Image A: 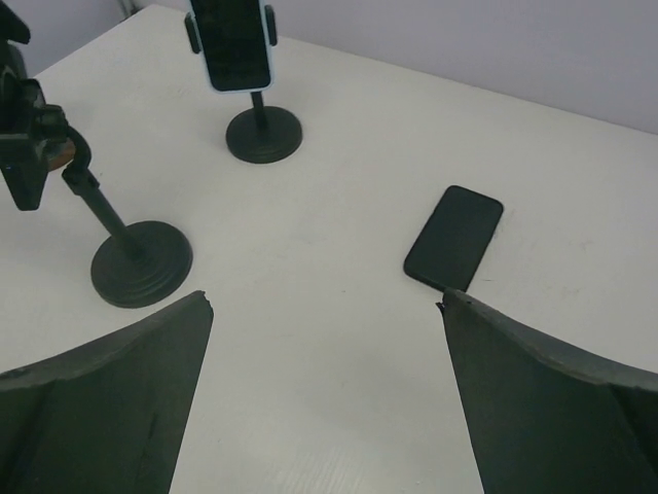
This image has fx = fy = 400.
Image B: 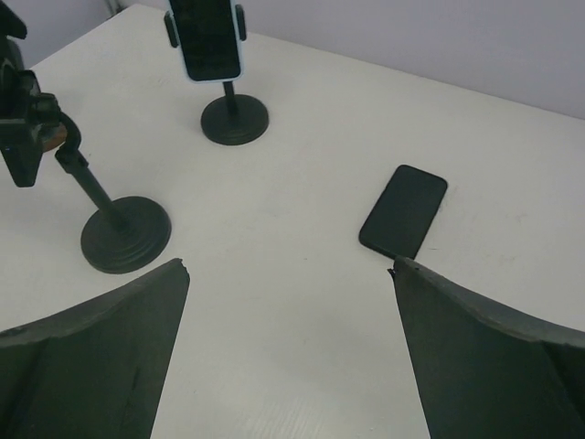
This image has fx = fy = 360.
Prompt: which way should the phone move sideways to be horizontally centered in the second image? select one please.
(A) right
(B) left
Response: B

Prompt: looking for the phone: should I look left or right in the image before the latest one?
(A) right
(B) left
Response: A

